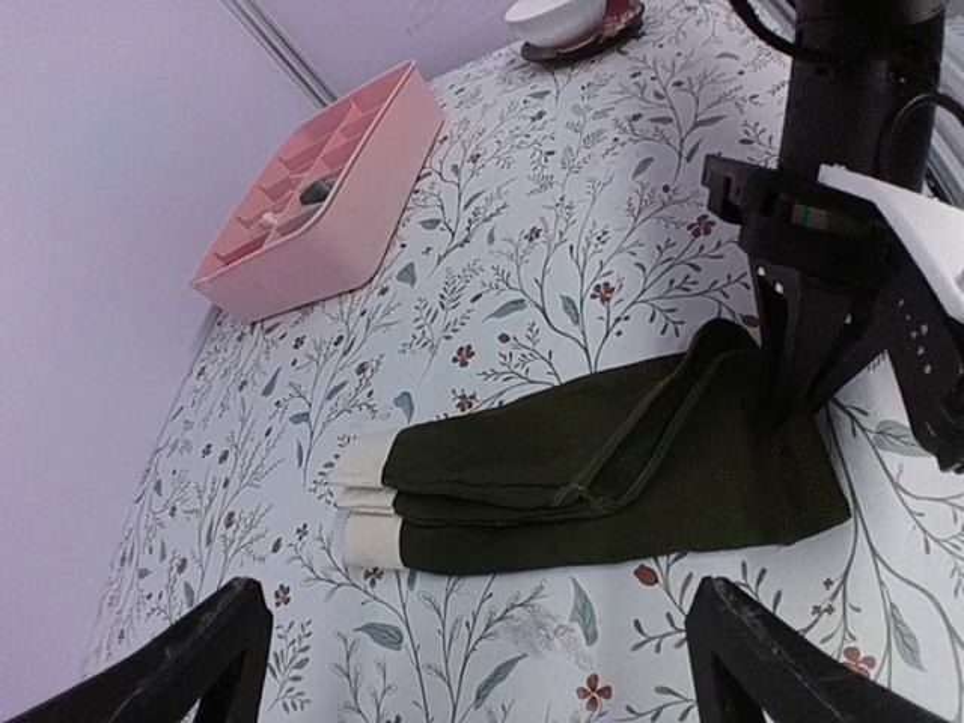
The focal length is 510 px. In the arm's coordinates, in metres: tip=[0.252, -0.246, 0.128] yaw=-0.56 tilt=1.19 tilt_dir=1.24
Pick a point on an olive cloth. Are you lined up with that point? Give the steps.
Olive cloth: pixel (651, 458)
Spot straight below the gripper: (634, 651)
Gap right in the image: about 0.020 m
Gap up in the image: about 0.081 m
Image right, in the arm's axes = (cos(yaw), sin(yaw)) = (cos(-0.56), sin(-0.56)) = (0.847, -0.531)
Image up, in the arm's axes = (-sin(yaw), cos(yaw)) = (0.531, 0.847)
Move = gap right * image right + gap up * image up = 0.020 * (0.847, -0.531) + 0.081 * (0.531, 0.847) = (0.060, 0.058) m
Target = tip + move = (0.252, -0.246) + (0.060, 0.058) = (0.312, -0.188) m
Distance to move = sqrt(0.060^2 + 0.058^2) = 0.083 m
Lined up (within 0.02 m)? 0.083 >= 0.02, so no
